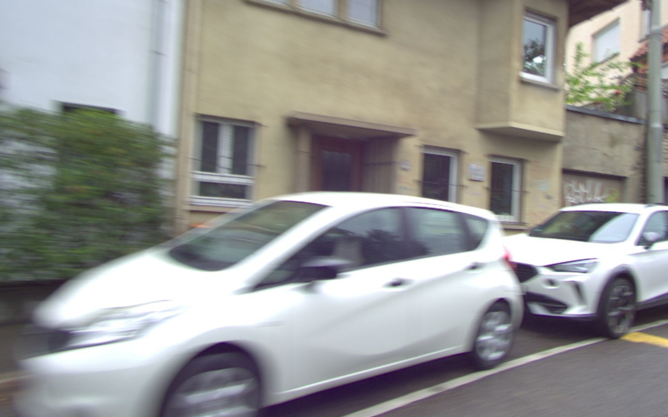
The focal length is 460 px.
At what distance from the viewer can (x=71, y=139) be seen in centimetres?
526

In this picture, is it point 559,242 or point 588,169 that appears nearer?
point 559,242

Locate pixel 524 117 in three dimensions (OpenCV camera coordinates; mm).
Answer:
(3810, -1756, 8941)

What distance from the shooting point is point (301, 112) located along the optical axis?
7.23 meters

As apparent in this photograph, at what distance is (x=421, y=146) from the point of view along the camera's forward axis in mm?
8678

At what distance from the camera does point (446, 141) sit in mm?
8873

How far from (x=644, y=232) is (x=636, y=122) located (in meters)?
7.56

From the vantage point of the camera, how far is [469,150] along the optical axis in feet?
29.6

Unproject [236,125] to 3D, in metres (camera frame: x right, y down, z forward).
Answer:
(-1.59, -1.32, 7.61)

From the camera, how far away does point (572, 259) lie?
496 centimetres

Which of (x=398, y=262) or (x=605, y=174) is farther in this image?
(x=605, y=174)

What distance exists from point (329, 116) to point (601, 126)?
7.65 metres

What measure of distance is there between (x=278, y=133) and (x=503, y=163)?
6.25 m

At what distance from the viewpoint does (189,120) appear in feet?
23.4

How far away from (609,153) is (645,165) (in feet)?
4.43

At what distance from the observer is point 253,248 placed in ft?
10.4

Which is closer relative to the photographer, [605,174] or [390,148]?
[390,148]

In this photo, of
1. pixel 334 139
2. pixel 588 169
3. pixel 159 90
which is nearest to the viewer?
pixel 159 90

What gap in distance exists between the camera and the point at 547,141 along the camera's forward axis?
981 centimetres

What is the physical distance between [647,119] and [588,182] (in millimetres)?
2491

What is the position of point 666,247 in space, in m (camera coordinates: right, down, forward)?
(4.18, 0.47, 5.54)

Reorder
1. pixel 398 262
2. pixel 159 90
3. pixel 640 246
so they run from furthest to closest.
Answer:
pixel 159 90 > pixel 640 246 > pixel 398 262

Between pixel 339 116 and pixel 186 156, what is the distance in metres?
2.68
